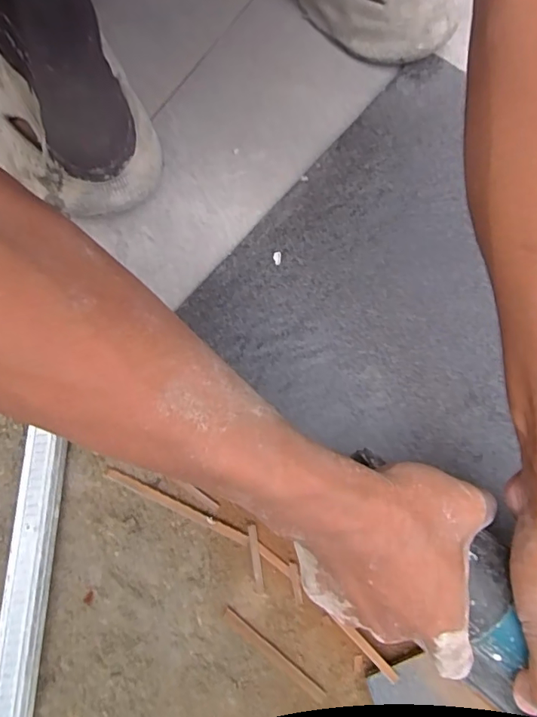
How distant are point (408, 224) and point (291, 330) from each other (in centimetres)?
13.3

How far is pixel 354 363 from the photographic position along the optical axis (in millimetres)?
367

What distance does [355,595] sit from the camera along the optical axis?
9.56 inches

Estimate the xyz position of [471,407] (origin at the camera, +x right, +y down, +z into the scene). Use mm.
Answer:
(150, 36, 360)

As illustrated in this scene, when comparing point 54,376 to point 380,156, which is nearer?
point 54,376

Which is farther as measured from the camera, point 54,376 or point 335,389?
point 335,389

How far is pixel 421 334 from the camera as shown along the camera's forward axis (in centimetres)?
37.2

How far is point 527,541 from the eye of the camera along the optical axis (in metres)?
0.24

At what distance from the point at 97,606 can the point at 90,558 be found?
0.118ft

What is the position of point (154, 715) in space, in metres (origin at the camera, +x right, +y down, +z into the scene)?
(-0.086, 0.270, 0.368)

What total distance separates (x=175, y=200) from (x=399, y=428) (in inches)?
10.07

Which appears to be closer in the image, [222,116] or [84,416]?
[84,416]

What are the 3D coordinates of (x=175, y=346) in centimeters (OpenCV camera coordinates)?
(-3.9, -0.5, 20.3)

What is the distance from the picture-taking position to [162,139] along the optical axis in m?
0.42

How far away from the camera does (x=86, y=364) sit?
180 millimetres

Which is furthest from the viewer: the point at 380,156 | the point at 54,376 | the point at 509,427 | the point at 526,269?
the point at 380,156

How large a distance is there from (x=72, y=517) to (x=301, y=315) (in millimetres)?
245

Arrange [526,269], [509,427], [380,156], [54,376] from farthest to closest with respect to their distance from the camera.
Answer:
[380,156], [509,427], [526,269], [54,376]

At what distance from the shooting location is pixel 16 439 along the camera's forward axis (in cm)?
40.4

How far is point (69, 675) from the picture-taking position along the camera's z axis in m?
0.37

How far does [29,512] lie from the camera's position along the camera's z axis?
1.224ft

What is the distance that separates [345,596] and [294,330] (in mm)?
188

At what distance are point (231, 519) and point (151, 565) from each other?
0.237 feet
